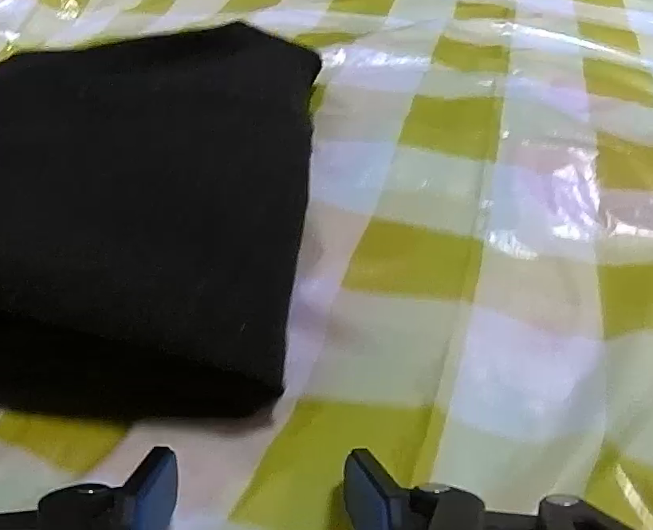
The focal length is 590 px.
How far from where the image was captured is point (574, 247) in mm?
259

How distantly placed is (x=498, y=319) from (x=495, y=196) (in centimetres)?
8.3

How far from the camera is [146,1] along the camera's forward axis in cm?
56.6

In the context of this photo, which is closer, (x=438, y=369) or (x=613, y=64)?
(x=438, y=369)

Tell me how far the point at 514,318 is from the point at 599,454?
0.07 metres

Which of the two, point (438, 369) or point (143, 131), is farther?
point (143, 131)

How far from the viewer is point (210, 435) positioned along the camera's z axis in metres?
0.19

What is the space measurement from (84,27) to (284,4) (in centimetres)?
20.5

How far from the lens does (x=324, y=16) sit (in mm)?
482

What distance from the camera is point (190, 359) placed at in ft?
0.59

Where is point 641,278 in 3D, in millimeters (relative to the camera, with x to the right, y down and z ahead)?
(142, 3, 241)

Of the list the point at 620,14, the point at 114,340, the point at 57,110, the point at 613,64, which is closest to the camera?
the point at 114,340

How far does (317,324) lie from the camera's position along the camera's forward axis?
22.5 centimetres

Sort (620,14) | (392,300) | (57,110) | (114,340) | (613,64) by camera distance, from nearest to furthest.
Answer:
(114,340) < (392,300) < (57,110) < (613,64) < (620,14)

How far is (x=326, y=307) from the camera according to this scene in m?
0.23

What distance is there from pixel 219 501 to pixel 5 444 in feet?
0.29

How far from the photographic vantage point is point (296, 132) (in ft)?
0.91

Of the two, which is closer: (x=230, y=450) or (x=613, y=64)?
(x=230, y=450)

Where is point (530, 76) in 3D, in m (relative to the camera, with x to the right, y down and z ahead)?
(0.140, -0.129, 0.376)

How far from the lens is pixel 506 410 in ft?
0.62

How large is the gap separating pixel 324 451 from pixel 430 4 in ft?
1.44

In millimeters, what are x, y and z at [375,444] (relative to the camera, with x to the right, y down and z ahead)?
(16, 56, 183)

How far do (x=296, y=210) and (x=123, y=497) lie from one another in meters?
0.17
